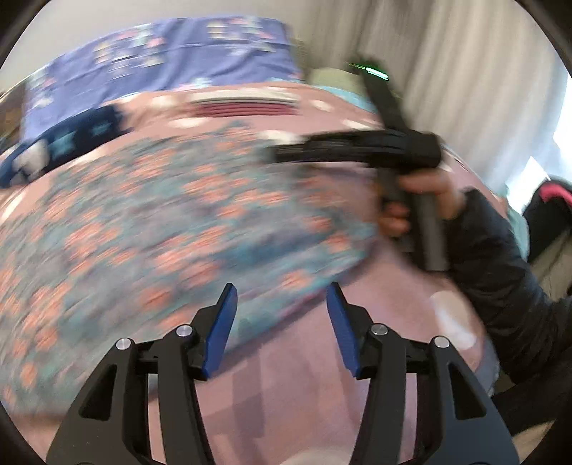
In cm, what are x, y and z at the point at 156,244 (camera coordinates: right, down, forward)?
(-10.3, 1.0, 15.7)

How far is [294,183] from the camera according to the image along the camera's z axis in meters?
0.229

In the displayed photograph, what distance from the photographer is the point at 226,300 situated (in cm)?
10.1

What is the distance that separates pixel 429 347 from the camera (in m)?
0.063

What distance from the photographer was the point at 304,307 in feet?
0.487

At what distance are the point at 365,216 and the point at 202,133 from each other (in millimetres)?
258

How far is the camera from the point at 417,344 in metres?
0.070

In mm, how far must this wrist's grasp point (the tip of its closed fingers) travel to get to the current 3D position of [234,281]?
44

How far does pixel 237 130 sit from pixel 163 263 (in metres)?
0.236

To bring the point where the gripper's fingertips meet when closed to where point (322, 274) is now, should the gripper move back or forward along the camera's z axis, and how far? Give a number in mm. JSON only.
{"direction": "forward", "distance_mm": 40}

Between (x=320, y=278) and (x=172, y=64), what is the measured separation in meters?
1.117

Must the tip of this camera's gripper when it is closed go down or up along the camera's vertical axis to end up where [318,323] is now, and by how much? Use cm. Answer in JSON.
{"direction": "down", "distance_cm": 2.7}

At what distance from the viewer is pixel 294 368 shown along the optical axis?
0.381 ft

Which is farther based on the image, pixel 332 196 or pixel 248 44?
pixel 248 44

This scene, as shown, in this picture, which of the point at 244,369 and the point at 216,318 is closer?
the point at 216,318

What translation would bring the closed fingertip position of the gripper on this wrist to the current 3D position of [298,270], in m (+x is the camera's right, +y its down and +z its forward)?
(0.012, -0.005, 0.041)

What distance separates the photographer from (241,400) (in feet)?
0.322

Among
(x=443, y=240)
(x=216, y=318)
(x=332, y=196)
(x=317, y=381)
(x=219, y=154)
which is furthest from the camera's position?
(x=219, y=154)

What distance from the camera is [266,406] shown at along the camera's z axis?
9.8 cm

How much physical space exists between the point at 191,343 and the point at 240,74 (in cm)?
115.6

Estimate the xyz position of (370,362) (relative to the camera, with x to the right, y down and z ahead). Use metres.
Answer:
(0.031, 0.046, 0.064)

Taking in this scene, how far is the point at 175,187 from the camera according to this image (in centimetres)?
21.1

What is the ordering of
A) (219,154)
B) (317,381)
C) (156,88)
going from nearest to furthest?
(317,381) < (219,154) < (156,88)

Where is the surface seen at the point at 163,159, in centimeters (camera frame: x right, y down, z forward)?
(-15.7, -9.4, 24.5)

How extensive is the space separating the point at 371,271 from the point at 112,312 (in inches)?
8.24

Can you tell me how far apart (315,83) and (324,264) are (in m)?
1.211

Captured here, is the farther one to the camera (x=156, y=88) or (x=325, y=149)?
(x=156, y=88)
